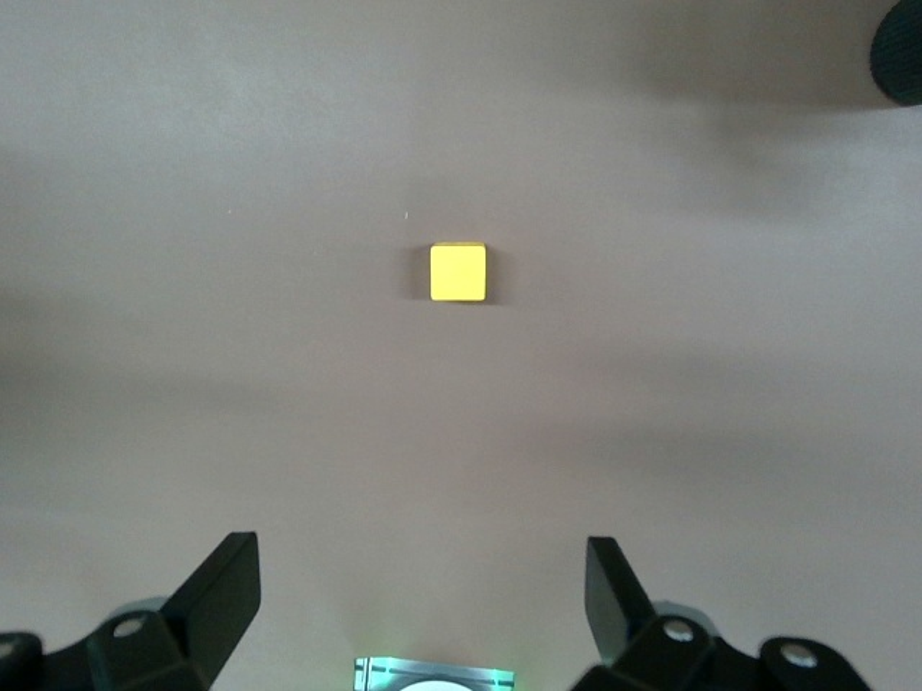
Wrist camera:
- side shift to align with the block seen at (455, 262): 0.6 cm to the right
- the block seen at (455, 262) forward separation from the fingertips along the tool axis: 34.8 cm
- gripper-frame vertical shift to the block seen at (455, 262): 9.6 cm up
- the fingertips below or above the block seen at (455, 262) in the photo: below
